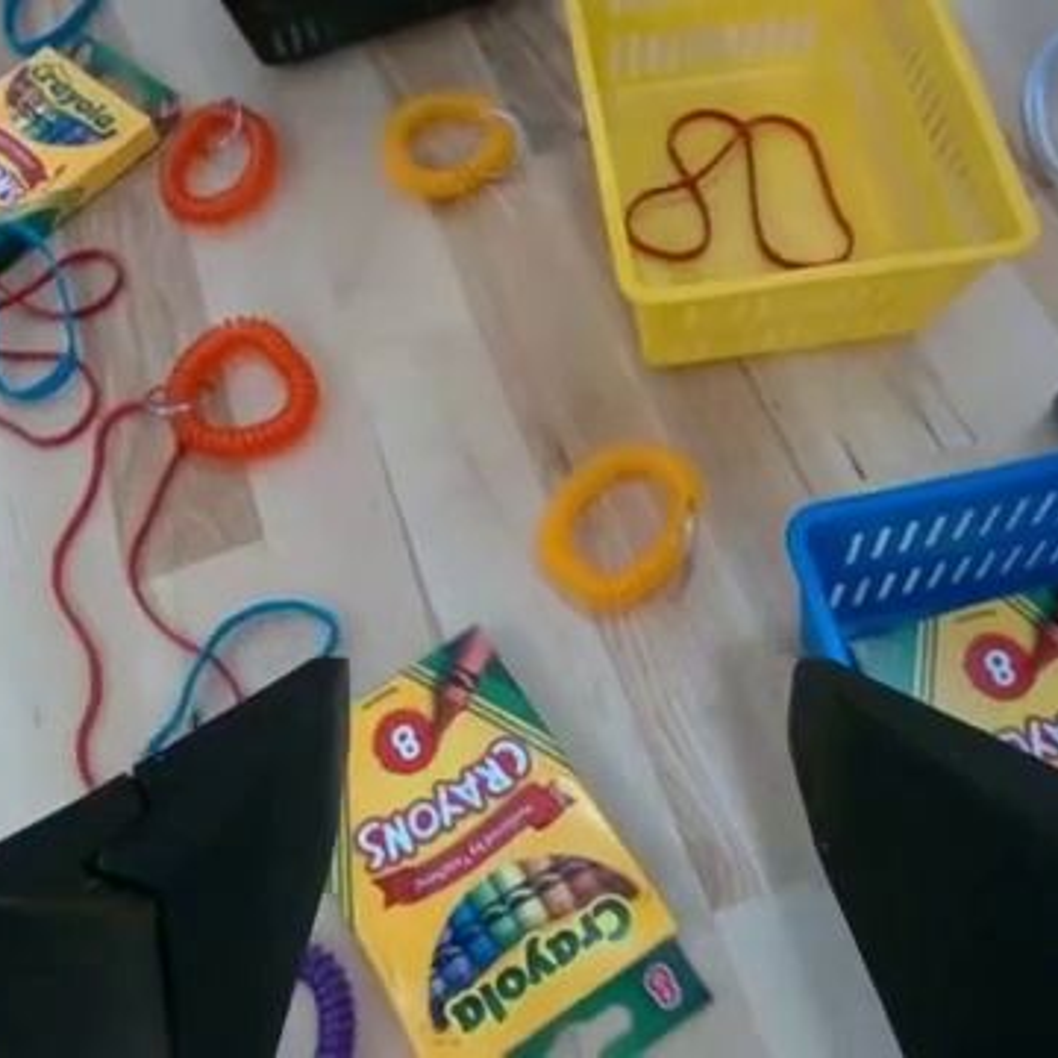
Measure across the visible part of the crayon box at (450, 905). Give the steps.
Actual size ≈ 7.0 cm
Edge pixels: (369, 957), (600, 811)
Size in pixels = sqrt((600 - 369)^2 + (957 - 811)^2) = 273 px
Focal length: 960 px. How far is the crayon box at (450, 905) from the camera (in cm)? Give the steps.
Distance from the camera = focal length * actual size / size in pixels = 960 * 7.0 / 273 = 24.6 cm
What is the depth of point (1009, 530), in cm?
24.5
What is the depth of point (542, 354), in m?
0.32
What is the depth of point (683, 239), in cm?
33.2
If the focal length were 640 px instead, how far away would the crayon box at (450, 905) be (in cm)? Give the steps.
Distance from the camera = focal length * actual size / size in pixels = 640 * 7.0 / 273 = 16.4 cm
